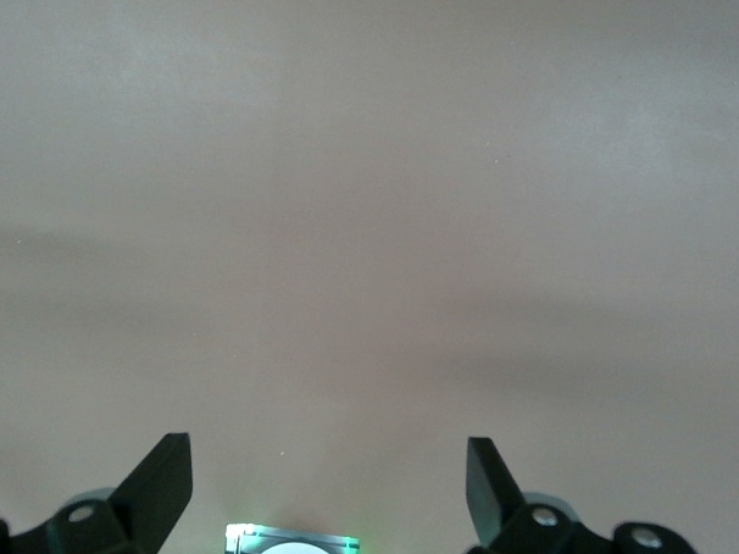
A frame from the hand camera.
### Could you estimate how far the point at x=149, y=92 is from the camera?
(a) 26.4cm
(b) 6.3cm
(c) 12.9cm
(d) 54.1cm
d

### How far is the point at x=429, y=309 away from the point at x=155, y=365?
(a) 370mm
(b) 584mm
a

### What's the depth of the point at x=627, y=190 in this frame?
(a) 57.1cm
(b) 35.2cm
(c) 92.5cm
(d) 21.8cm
a

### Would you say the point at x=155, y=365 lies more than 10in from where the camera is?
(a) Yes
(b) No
a

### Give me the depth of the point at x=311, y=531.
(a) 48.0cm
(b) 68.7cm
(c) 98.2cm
b

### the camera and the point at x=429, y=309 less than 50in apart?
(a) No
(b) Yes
b

